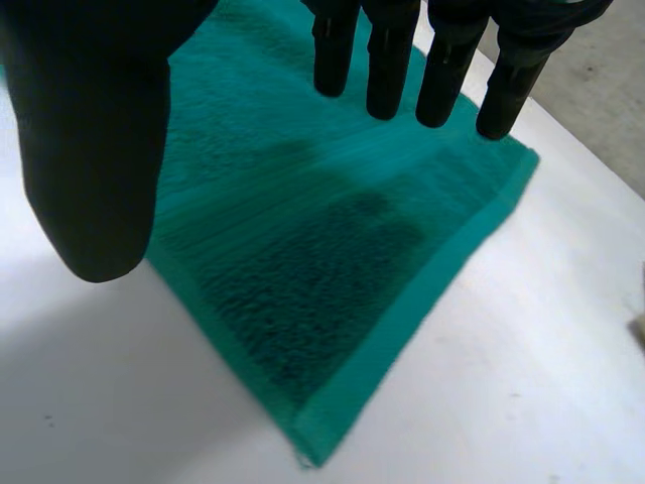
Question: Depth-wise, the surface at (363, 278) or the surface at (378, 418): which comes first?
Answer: surface at (378, 418)

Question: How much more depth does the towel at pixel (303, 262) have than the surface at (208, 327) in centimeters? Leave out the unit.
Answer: 3.7

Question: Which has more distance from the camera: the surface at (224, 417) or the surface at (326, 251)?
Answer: surface at (326, 251)

